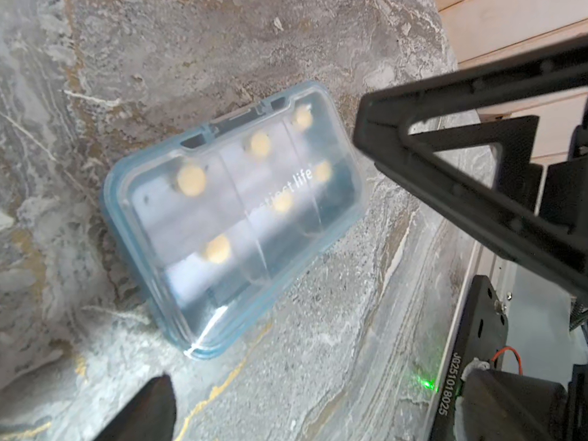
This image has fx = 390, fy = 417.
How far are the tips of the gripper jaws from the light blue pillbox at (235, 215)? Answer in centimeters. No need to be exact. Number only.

8

